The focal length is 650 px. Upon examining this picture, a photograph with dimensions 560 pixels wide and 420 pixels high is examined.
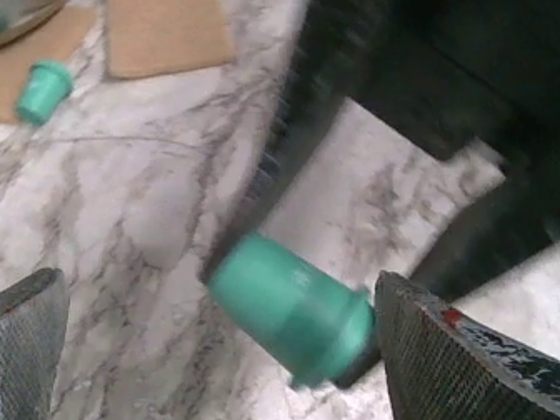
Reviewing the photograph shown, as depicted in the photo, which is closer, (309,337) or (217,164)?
(309,337)

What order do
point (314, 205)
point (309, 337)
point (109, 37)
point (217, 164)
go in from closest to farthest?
point (309, 337)
point (314, 205)
point (217, 164)
point (109, 37)

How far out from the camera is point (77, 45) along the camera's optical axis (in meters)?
0.55

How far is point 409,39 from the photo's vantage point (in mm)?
180

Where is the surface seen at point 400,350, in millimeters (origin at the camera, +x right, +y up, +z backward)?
(24, -28, -132)

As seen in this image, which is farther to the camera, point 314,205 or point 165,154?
point 165,154

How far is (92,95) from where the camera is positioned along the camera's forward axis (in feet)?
1.66

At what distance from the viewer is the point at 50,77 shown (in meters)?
0.48

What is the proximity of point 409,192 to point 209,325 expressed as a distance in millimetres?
155

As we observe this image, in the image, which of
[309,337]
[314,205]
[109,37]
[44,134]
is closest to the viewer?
[309,337]

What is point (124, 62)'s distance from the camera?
52.1cm

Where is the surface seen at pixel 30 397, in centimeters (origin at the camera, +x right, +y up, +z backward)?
(-4.7, -3.5, -11.8)

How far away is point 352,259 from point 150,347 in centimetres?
12.9

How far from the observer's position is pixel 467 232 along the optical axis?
6.48 inches

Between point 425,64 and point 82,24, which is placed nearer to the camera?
point 425,64

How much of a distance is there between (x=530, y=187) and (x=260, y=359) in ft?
0.75

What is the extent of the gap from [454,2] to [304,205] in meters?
0.27

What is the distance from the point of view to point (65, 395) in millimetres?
344

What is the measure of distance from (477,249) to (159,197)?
30.0 centimetres

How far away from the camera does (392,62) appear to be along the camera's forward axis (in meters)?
0.19

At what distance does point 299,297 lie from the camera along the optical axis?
18.0 cm

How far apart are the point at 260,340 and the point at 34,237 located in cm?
27.8

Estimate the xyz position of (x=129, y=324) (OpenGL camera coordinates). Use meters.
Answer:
(-0.087, -0.066, -0.372)
